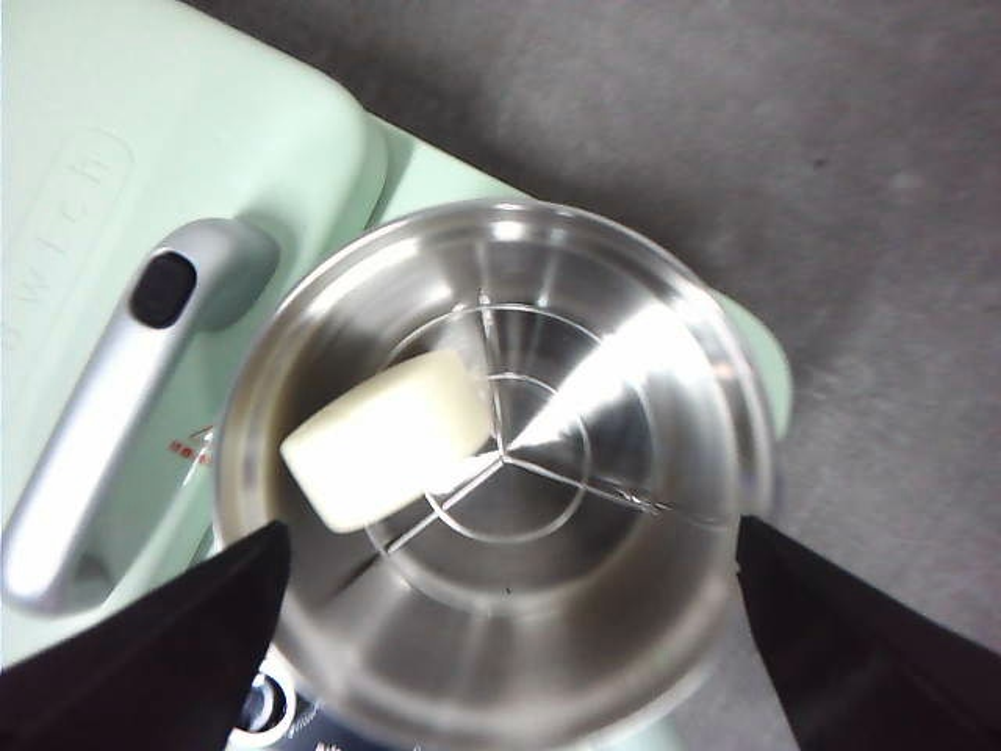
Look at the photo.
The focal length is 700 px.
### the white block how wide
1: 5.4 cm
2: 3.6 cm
2: 3.6 cm

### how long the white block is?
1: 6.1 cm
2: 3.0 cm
1: 6.1 cm

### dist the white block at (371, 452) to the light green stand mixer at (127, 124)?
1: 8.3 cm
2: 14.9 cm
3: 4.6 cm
2: 14.9 cm

